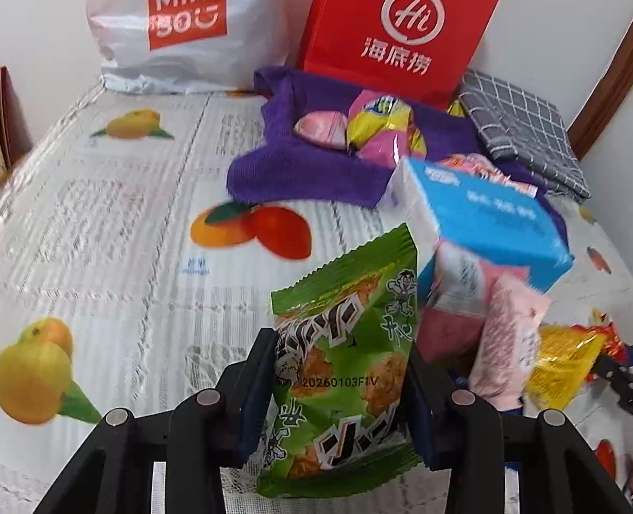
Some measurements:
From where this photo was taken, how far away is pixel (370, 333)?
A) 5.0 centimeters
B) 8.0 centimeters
B
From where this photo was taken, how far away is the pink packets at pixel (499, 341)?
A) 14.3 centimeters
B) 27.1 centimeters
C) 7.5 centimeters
A
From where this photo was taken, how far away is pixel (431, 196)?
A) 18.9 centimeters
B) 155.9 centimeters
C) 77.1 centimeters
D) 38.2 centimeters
A
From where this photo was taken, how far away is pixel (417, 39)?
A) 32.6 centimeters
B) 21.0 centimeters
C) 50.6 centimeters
A
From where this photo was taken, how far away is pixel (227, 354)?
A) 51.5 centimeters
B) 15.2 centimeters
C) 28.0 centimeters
B
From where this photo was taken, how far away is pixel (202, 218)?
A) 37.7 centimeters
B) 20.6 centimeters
B
